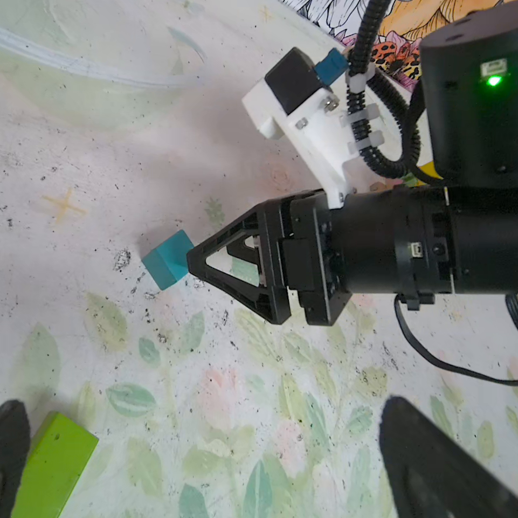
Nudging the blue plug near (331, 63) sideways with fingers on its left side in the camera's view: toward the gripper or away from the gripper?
away from the gripper

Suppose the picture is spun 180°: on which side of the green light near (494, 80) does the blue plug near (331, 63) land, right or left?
right

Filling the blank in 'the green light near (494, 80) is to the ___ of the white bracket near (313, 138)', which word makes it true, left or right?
right

